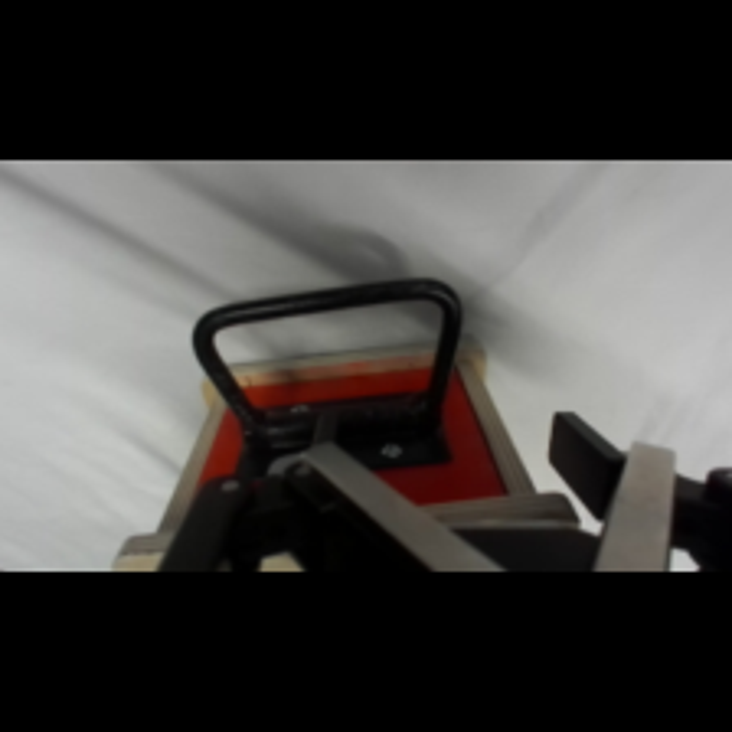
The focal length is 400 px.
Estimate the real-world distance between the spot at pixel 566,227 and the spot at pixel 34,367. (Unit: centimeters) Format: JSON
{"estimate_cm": 28.2}
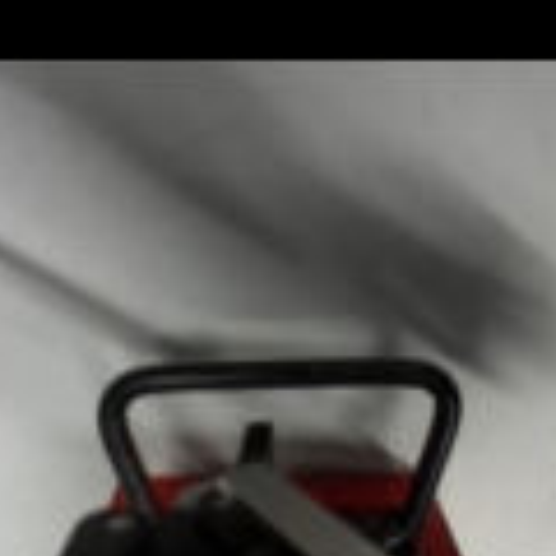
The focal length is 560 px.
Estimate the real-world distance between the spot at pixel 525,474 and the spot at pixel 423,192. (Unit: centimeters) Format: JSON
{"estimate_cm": 12.2}
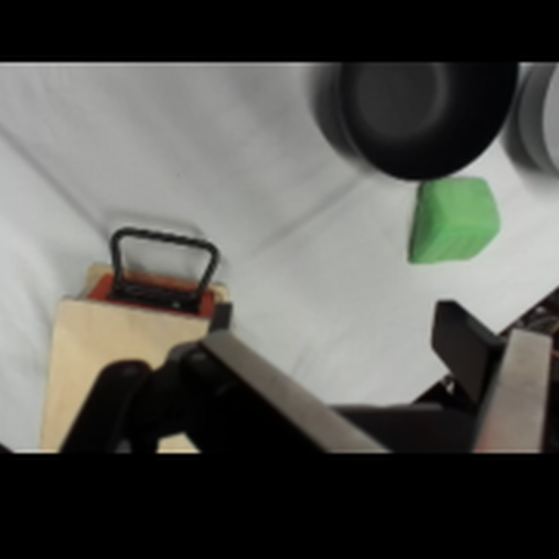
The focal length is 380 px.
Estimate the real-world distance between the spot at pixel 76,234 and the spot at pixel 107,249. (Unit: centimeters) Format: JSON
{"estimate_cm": 3.5}
